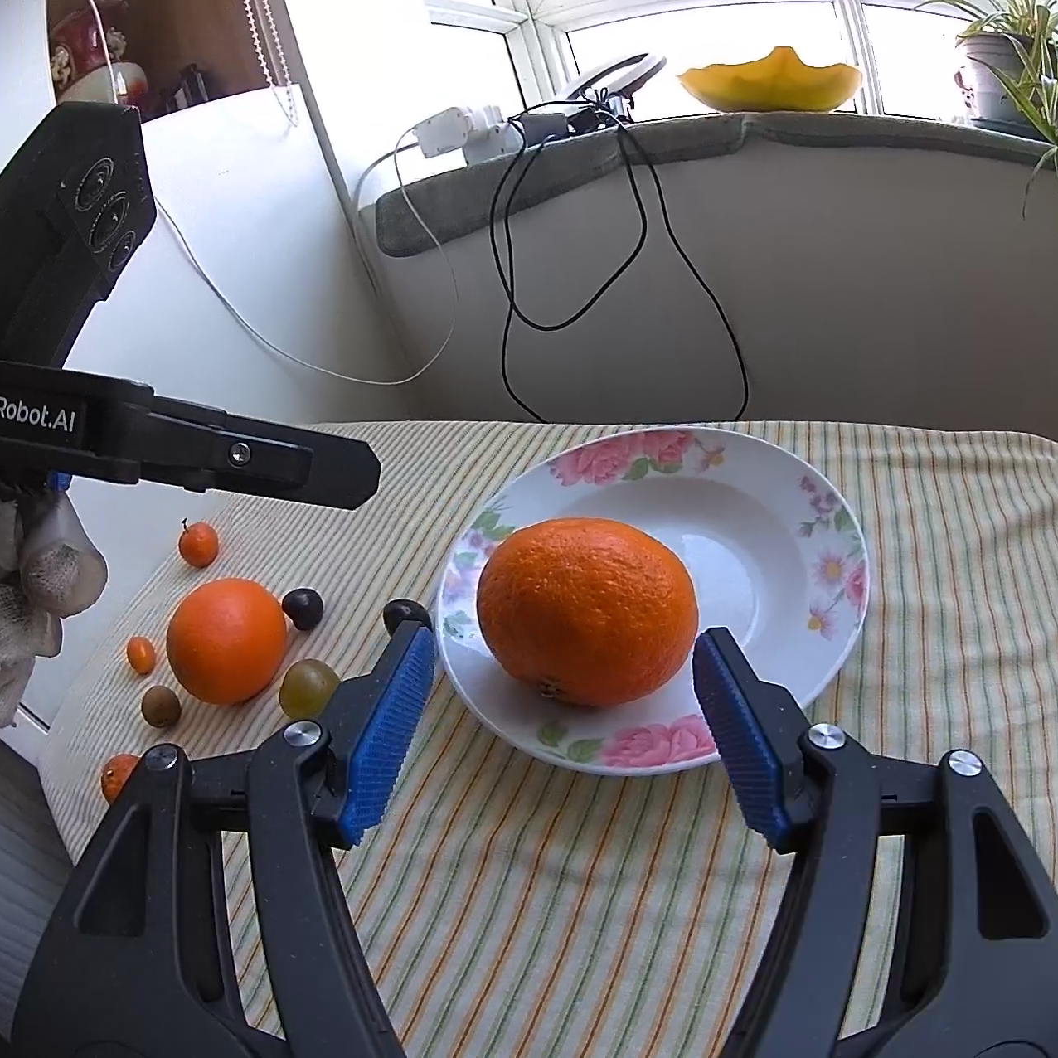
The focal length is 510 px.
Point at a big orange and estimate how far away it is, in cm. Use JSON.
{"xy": [585, 607], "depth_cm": 14.4}
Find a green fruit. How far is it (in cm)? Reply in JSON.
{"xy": [308, 685], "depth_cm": 19.7}
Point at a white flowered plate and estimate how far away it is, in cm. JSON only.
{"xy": [769, 543], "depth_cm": 21.1}
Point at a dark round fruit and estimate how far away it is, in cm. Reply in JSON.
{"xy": [304, 607], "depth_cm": 26.0}
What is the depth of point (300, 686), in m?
0.195
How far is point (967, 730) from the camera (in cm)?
12.9
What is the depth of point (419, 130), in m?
0.477
